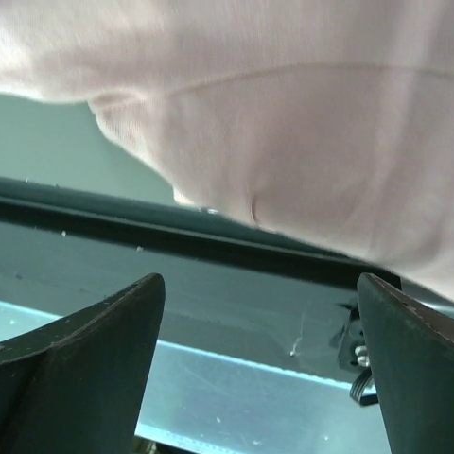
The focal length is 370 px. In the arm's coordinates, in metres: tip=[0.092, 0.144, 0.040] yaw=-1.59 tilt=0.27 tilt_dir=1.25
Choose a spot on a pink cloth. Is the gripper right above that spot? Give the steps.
Pink cloth: at (390, 132)
Where the gripper would land: (279, 222)
Error right in the image ~ 0.037 m
Error up in the image ~ 0.055 m
Image right, in the arm's axes = (cos(yaw), sin(yaw)) = (cos(-1.59), sin(-1.59)) = (-0.019, -1.000)
Image up, in the arm's axes = (-sin(yaw), cos(yaw)) = (1.000, -0.019)
Move = error right * image right + error up * image up = 0.037 * (-0.019, -1.000) + 0.055 * (1.000, -0.019) = (0.054, -0.038) m
Target = tip + move = (0.092, 0.144) + (0.054, -0.038) = (0.146, 0.106) m
Distance to move = sqrt(0.054**2 + (-0.038)**2) = 0.066 m
Lined up (within 0.02 m)? 0.066 >= 0.02, so no
